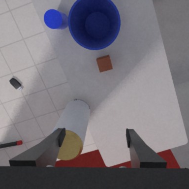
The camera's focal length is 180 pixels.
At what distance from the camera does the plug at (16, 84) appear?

Roughly 377 mm.

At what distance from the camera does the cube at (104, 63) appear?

Roughly 330 mm.

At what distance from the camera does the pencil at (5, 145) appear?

Roughly 423 mm.

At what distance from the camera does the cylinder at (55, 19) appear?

Roughly 285 mm.

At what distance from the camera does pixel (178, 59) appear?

Roughly 1155 mm.

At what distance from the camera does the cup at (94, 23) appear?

Roughly 328 mm.

